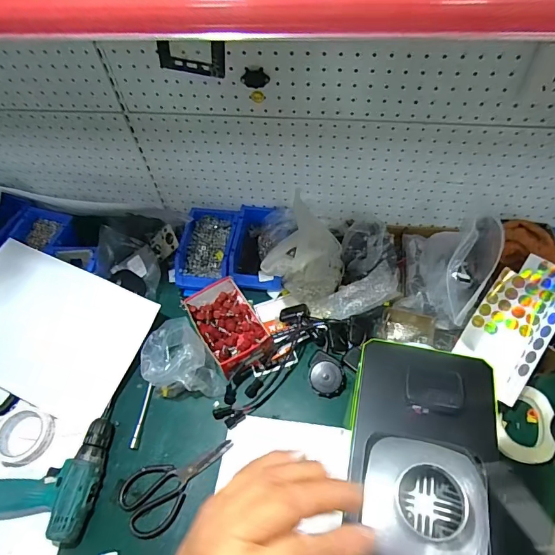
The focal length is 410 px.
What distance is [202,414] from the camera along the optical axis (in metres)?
0.747

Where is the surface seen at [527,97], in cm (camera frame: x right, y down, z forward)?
(37.5, -27.1, 61.7)

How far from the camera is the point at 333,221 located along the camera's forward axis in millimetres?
933

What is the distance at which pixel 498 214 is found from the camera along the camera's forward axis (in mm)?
825

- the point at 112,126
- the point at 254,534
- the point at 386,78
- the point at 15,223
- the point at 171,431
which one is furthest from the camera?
the point at 15,223

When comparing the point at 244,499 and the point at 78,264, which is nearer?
the point at 244,499

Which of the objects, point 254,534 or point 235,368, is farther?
point 235,368

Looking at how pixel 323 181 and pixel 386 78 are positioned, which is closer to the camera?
pixel 386 78

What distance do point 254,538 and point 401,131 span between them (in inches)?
26.16

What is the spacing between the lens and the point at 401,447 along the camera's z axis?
40.5cm

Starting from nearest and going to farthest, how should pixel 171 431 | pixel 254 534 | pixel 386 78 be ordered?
pixel 254 534
pixel 386 78
pixel 171 431

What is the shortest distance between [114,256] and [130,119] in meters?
0.308

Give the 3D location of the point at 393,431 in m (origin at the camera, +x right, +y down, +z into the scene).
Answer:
(0.117, 0.154, 0.412)

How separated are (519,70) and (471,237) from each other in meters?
0.245

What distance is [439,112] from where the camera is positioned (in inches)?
26.32

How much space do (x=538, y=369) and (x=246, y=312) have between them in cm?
54.7

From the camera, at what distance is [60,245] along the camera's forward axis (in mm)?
949

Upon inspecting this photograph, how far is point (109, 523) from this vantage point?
0.658 meters

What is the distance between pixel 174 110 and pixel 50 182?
45.7cm

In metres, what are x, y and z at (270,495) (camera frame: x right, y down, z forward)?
(-0.004, 0.134, 0.252)

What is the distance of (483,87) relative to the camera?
62.1cm

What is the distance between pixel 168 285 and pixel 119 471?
0.383 m

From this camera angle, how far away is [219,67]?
2.202 feet
